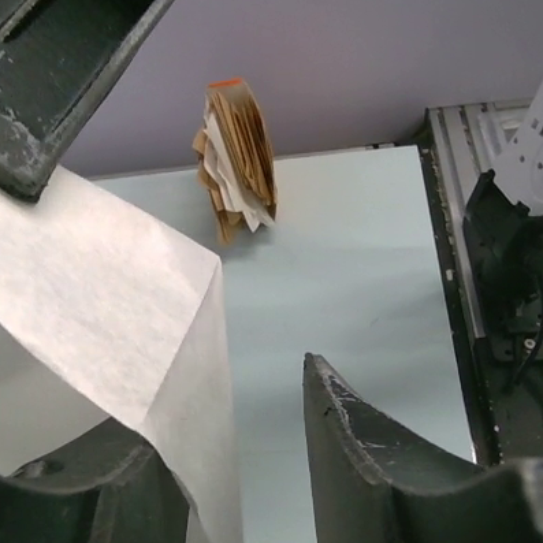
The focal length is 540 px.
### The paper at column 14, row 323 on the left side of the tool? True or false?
True

